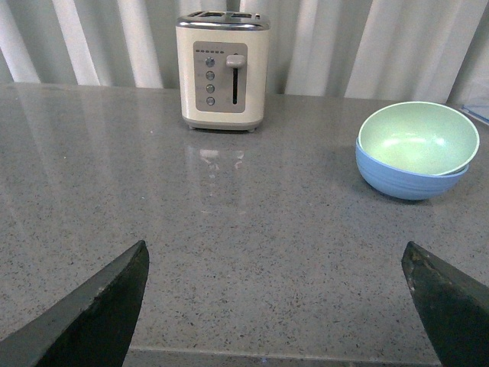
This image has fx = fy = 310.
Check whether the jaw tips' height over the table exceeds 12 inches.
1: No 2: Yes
1: No

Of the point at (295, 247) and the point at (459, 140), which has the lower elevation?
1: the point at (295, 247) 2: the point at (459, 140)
1: the point at (295, 247)

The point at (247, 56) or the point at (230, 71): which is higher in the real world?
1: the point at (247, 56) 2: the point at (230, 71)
1: the point at (247, 56)

